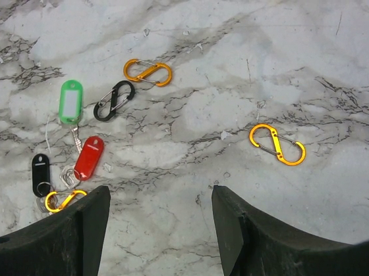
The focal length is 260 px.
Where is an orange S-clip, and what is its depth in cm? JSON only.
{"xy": [148, 72], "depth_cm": 25.8}
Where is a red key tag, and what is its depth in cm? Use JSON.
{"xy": [89, 157], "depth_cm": 26.9}
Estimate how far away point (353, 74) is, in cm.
21.9
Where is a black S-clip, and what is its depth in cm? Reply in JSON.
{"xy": [114, 100], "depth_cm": 26.5}
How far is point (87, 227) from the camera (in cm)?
10.7
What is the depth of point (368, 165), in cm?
21.4
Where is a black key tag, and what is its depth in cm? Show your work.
Pixel: (41, 172)
Edges: (39, 153), (42, 197)
Size in pixels = sqrt((42 - 39)**2 + (197 - 153)**2) = 44 px
Real size ~ 4.9 cm
Distance = focal length * real size / size in pixels = 260 * 4.9 / 44 = 29.0 cm
